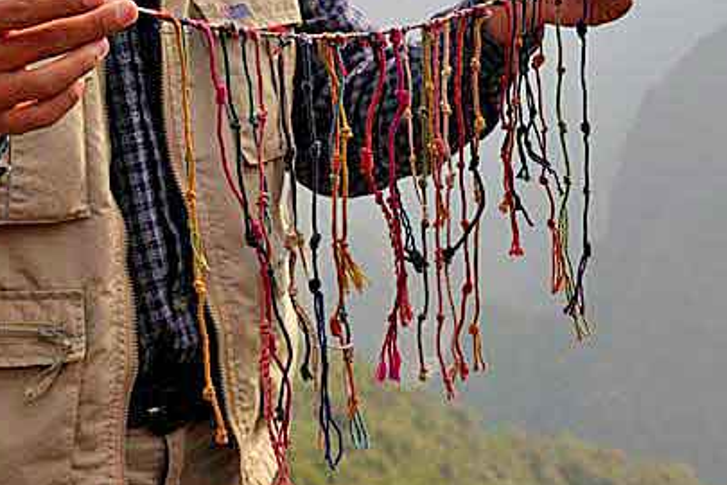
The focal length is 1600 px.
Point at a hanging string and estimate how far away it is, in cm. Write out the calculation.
Pixel: (198, 236)
Opposite edges: (176, 20), (219, 444)
Span in the image = √((219 − 176)² + (444 − 20)²) = 426 px
Real span ≈ 27.2 cm
Depth = focal length × real span / span in the image = 1600 × 27.2 / 426 = 102.2 cm
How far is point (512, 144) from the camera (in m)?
1.101
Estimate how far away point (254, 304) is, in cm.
109.4
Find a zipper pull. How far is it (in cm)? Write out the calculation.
Pixel: (52, 369)
Opposite edges: (35, 401), (61, 331)
Span in the image = √((61 − 35)² + (401 − 331)²) = 75 px
Real span ≈ 4.7 cm
Depth = focal length × real span / span in the image = 1600 × 4.7 / 75 = 100.3 cm
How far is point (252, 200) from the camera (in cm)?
108.6
